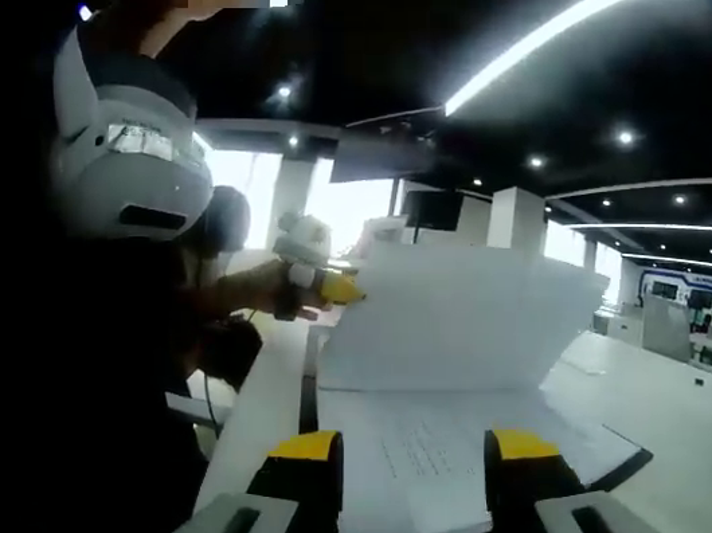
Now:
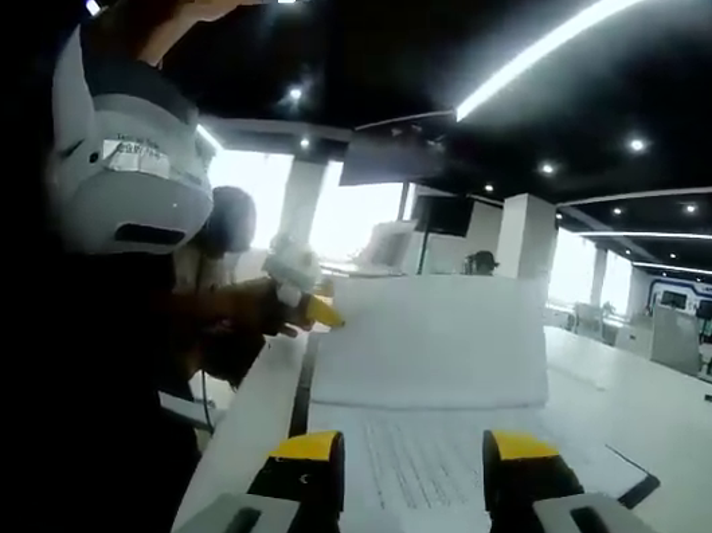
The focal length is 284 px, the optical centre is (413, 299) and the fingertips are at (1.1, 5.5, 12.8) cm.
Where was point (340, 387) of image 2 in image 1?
[347, 373]
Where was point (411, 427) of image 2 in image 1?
[419, 408]
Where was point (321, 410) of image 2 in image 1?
[329, 396]
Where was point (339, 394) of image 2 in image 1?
[346, 380]
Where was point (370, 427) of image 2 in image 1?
[378, 410]
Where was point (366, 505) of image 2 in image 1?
[375, 475]
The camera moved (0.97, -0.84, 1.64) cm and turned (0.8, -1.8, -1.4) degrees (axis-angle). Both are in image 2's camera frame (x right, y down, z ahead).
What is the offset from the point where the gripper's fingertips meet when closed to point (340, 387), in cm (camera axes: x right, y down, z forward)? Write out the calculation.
Same point in image 1: (347, 373)
Lens distortion: too large to triangulate
Depth ≈ 28.7 cm
Right of the camera ≈ -7.8 cm
Down from the camera ≈ 9.4 cm
Offset = (right, down, depth) - fingertips = (-7.8, 9.4, 28.7) - (1.1, 5.5, 12.8) = (-8.9, 3.9, 15.9) cm
Between the fingers? no
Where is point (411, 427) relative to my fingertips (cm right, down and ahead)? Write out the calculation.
Same point in image 1: (419, 408)
Lens distortion: too large to triangulate
Depth ≈ 25.0 cm
Right of the camera ≈ -0.1 cm
Down from the camera ≈ 12.1 cm
Offset = (right, down, depth) - fingertips = (-0.1, 12.1, 25.0) - (1.1, 5.5, 12.8) = (-1.2, 6.6, 12.2) cm
Between the fingers? no
